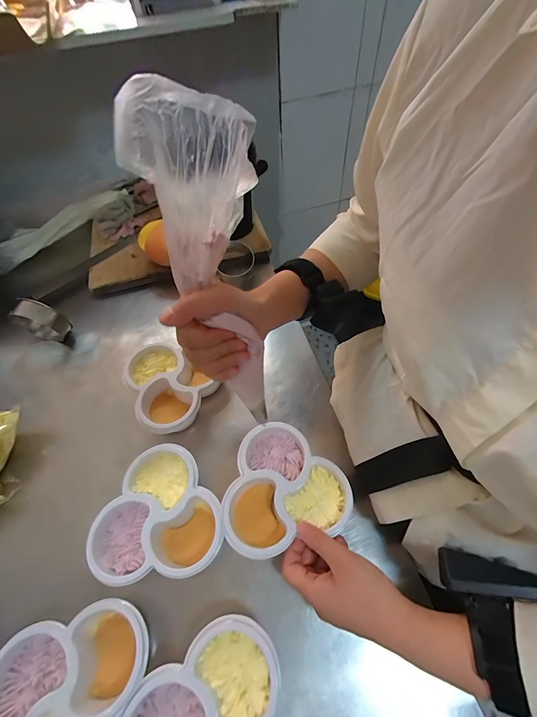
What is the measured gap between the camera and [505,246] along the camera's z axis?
6.22 inches

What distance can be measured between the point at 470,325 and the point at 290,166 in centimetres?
89.9

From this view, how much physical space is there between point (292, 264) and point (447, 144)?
0.615 ft

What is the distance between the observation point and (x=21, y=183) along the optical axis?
0.690m

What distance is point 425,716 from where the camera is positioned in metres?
0.280

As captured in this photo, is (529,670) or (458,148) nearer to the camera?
(458,148)

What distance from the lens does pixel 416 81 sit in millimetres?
201

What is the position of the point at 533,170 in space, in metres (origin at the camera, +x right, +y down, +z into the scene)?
(0.124, -0.087, 0.145)

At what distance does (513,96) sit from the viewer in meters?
0.149

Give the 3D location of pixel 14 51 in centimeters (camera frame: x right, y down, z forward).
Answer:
(-37.3, -45.0, 45.6)

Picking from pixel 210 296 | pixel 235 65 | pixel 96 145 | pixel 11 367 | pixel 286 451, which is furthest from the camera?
pixel 96 145

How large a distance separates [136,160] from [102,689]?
48.7 centimetres

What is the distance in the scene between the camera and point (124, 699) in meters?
0.267

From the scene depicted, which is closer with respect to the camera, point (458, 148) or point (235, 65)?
point (458, 148)

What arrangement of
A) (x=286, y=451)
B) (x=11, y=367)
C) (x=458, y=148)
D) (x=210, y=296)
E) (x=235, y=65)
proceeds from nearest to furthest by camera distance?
(x=458, y=148), (x=210, y=296), (x=286, y=451), (x=11, y=367), (x=235, y=65)

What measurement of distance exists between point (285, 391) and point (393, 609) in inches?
10.69

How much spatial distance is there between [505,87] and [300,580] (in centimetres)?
38.8

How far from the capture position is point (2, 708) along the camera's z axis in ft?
0.904

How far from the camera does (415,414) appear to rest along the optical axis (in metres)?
0.294

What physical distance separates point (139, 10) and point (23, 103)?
0.904 feet

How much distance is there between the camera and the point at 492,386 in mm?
175

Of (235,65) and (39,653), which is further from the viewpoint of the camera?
(235,65)

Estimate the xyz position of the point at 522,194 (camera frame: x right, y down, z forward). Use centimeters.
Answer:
(12.2, -7.9, 15.0)
